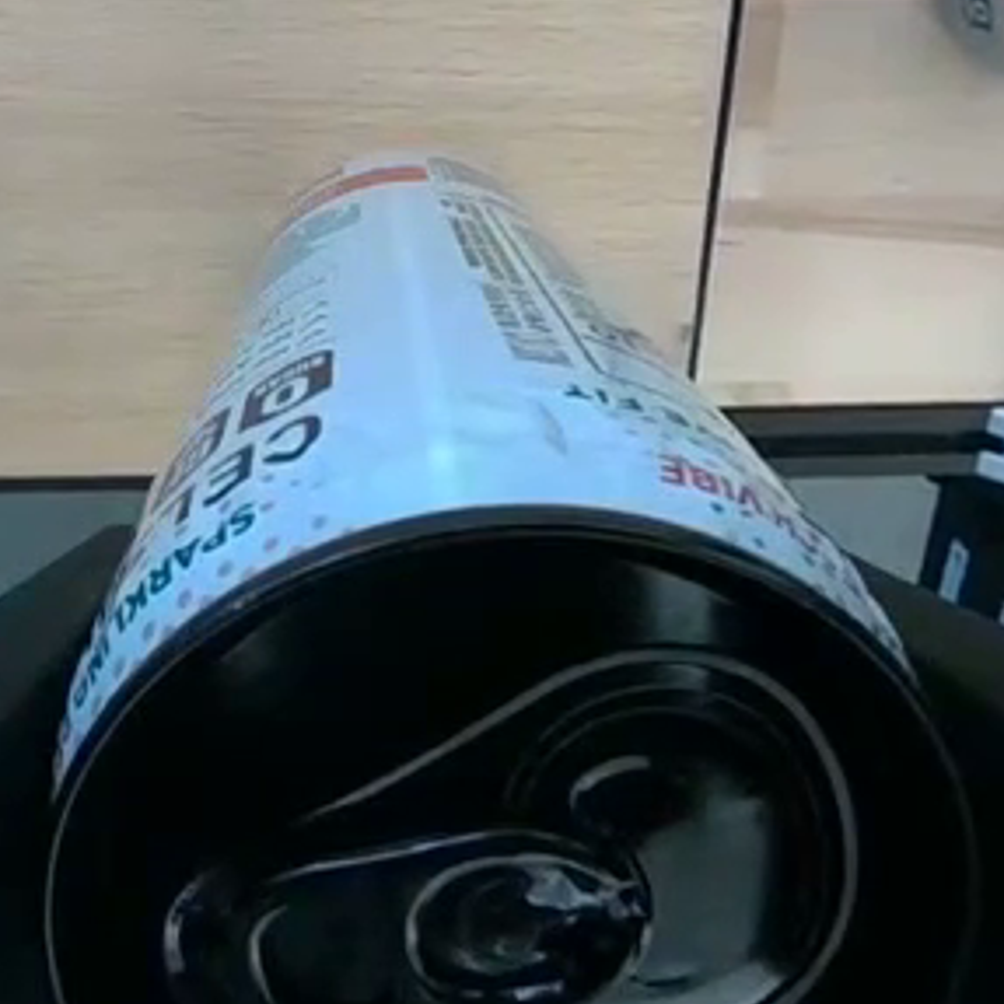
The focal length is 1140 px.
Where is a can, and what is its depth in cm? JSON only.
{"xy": [498, 764], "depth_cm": 6.9}
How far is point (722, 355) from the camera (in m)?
0.281
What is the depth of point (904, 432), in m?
0.291
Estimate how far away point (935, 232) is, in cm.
26.7
